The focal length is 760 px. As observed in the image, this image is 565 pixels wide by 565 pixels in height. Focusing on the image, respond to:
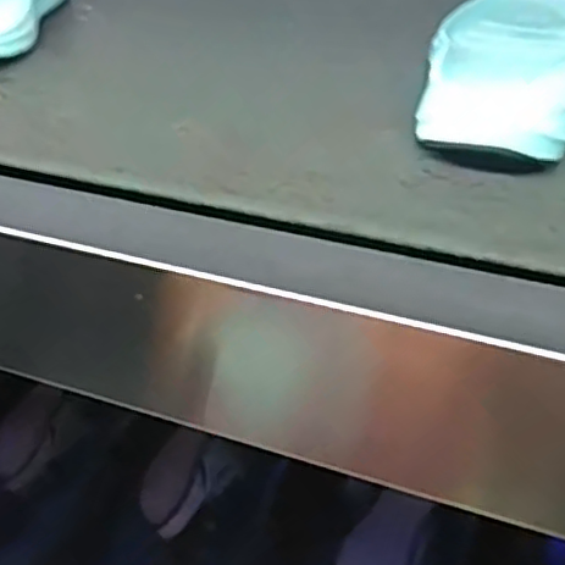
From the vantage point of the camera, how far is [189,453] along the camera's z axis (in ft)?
2.518

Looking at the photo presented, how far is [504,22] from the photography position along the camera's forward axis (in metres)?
0.496

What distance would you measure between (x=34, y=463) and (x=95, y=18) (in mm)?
449

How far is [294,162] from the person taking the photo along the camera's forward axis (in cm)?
39.4

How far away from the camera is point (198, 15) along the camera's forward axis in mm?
575

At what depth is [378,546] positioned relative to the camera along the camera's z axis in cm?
70.8

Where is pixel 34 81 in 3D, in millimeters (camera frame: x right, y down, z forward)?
(-155, -125, 469)

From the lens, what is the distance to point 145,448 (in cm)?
77.8

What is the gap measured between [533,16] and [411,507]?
42.9 centimetres

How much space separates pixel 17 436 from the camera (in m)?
0.769

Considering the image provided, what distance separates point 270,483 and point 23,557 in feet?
0.874

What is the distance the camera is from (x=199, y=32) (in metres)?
0.547

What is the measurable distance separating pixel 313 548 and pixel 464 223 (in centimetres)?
45.8

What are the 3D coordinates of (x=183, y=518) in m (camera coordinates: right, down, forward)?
(-0.096, 0.229, 0.715)

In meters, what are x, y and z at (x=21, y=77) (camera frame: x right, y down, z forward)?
(-0.164, -0.128, 0.472)

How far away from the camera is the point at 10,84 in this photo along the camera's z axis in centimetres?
46.3
